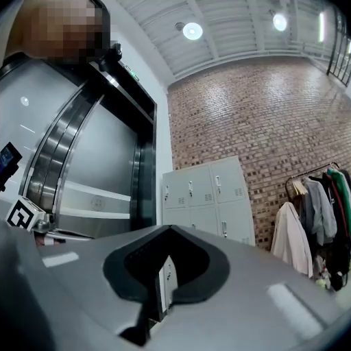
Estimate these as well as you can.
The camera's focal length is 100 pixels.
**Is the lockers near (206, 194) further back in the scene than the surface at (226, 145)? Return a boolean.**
False

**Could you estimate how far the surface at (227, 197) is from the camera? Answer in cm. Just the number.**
92.6

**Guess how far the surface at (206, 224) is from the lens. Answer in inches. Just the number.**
36.8

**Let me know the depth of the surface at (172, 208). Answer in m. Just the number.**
1.160

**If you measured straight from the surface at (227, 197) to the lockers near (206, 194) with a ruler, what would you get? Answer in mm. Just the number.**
202

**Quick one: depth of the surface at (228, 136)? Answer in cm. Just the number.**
147.4

